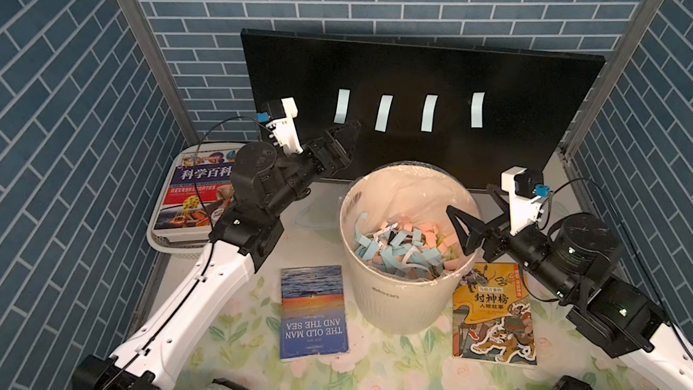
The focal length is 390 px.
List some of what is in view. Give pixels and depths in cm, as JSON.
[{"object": "pile of discarded sticky notes", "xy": [403, 249], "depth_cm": 85.7}]
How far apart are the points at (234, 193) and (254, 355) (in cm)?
47.9
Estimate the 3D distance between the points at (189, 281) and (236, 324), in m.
0.45
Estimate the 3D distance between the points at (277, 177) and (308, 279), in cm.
45.2
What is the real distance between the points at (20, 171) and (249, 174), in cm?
41.5
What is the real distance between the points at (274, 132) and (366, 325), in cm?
50.3
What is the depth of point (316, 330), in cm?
85.6
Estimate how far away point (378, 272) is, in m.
0.64
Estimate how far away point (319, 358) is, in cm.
83.3
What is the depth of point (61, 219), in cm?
70.5
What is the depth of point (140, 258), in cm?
94.8
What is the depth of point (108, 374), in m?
0.42
